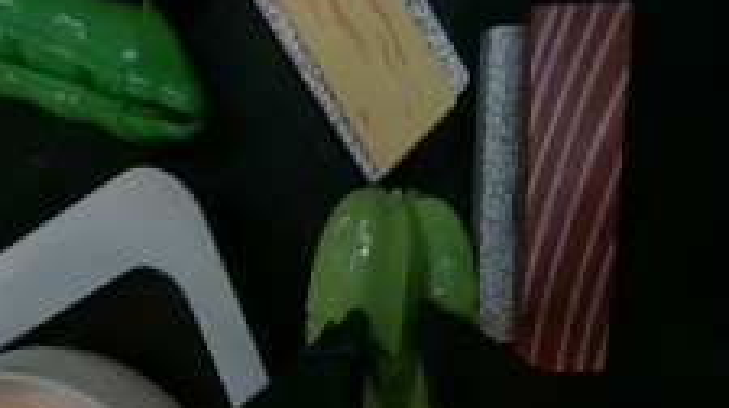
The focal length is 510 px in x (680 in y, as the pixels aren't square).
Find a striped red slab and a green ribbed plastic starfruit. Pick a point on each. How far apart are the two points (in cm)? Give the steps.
Striped red slab: at (575, 53), depth ≈ 13.3 cm
Green ribbed plastic starfruit: at (380, 254), depth ≈ 13.6 cm
Difference in the image plane ≈ 6.5 cm
Depth difference = 13.6 - 13.3 = 0.3 cm
Distance = sqrt(difference in the image plane^2 + depth difference^2) = sqrt(6.5^2 + 0.3^2) = 6.5 cm
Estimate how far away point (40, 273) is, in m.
0.152
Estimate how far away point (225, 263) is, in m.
0.150
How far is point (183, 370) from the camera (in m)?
0.158
